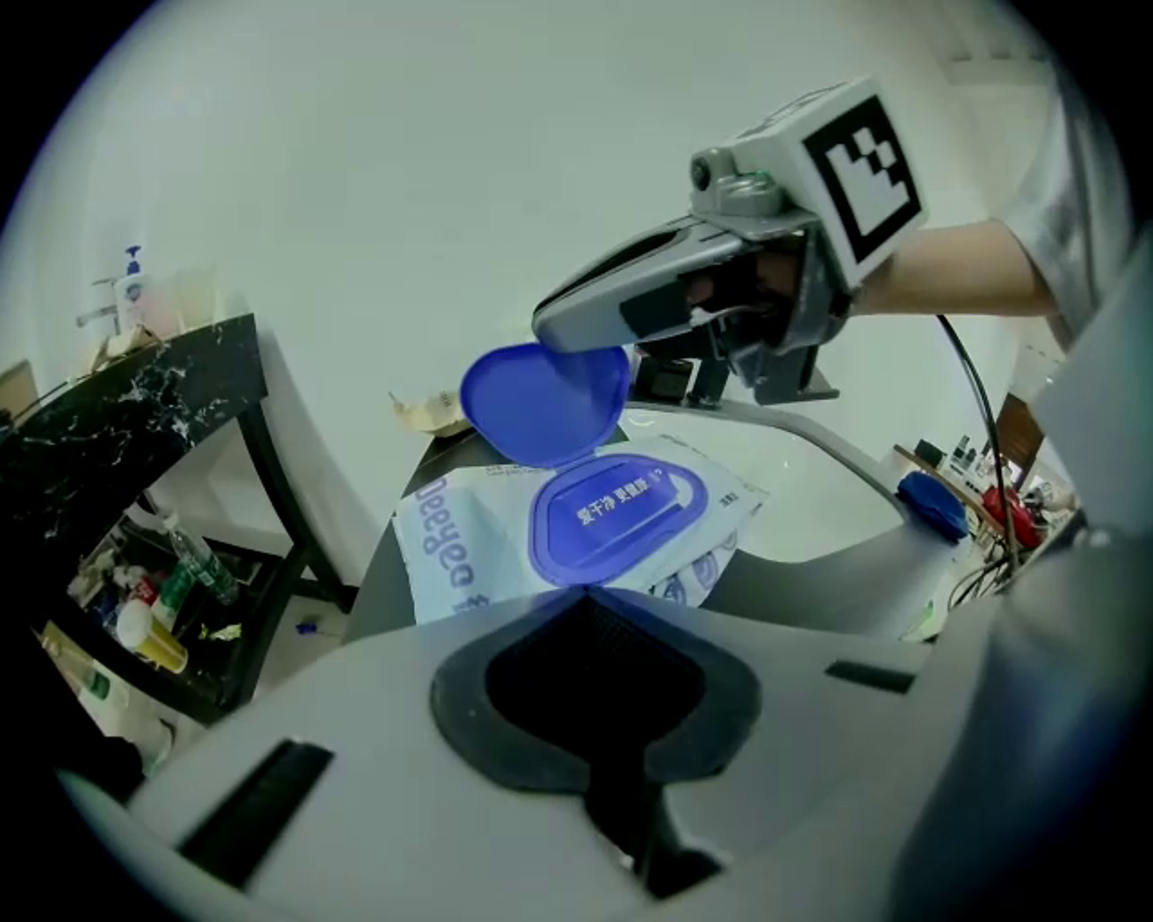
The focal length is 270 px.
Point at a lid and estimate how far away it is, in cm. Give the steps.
Location: (543, 407)
Opposite edges: (462, 400), (622, 410)
Span in pixels = sqrt((622 - 462)^2 + (410 - 400)^2) = 160 px
Actual span ≈ 10.3 cm
Distance from the camera = focal length * actual span / span in pixels = 270 * 10.3 / 160 = 17.4 cm
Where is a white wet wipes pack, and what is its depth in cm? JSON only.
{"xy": [471, 533], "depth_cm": 10.5}
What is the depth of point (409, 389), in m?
0.405
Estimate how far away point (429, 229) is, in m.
0.288
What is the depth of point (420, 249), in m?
0.300
